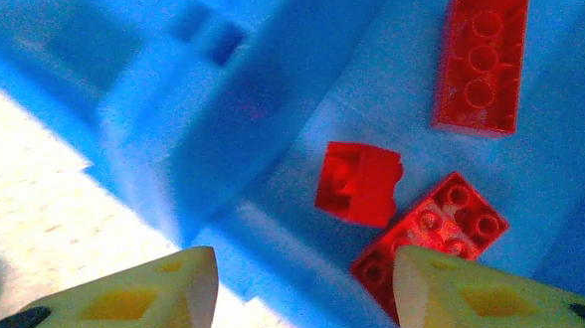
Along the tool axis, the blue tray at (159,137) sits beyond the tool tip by 11 millimetres.
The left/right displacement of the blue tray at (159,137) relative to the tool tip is 34 millimetres left.
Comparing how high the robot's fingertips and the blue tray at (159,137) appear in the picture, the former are lower.
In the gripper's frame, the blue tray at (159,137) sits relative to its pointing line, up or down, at 29 millimetres up.
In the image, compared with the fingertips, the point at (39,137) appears higher.
